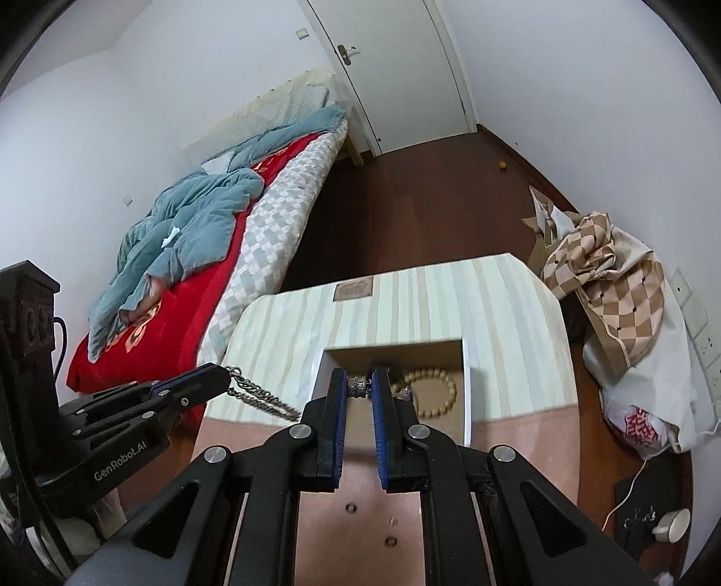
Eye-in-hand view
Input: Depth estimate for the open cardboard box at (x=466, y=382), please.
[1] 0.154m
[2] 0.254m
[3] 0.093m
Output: 2
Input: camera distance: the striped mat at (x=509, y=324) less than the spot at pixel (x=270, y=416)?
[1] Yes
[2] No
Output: 1
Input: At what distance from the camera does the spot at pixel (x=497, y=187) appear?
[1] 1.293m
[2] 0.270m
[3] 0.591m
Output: 1
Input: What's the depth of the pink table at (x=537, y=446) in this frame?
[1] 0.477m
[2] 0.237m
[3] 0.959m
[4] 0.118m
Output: 2
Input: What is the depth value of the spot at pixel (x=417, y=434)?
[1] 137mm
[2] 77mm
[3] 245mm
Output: 2
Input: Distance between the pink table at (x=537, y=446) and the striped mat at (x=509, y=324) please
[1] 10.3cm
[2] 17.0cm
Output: 2
